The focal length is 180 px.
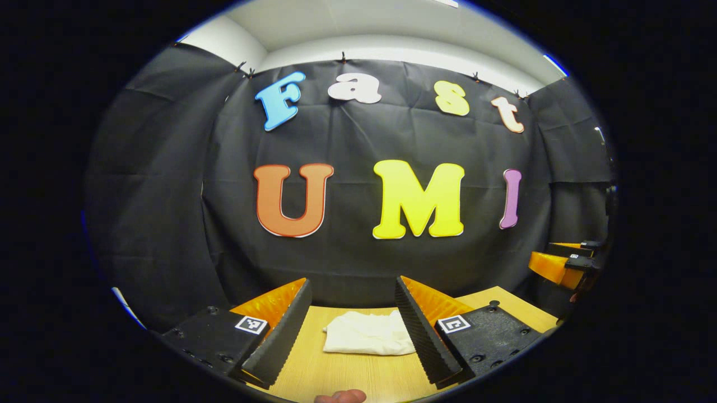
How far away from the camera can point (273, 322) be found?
6.6 centimetres

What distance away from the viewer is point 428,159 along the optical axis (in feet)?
1.910

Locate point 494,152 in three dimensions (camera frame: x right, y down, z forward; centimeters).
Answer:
(58.1, -25.0, 56.8)

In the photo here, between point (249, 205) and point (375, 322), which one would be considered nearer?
point (375, 322)

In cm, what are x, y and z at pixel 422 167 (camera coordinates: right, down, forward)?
(22.5, -14.4, 58.1)

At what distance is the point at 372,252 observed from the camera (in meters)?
0.577

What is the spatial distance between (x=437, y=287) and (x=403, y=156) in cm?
58.1

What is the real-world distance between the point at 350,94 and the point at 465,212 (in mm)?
690

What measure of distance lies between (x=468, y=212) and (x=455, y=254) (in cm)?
18.5

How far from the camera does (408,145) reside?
58.4 cm

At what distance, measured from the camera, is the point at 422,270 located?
0.578m

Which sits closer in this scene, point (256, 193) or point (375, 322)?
point (375, 322)

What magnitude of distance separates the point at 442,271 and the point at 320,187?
57.1 centimetres

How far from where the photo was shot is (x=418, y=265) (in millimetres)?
577

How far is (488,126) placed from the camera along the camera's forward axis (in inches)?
22.58

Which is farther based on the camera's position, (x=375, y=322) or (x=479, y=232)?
(x=479, y=232)

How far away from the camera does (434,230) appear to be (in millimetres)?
579

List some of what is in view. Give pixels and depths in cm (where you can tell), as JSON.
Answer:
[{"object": "wooden table", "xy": [341, 375]}, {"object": "white garment", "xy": [369, 334], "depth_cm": 39.6}]
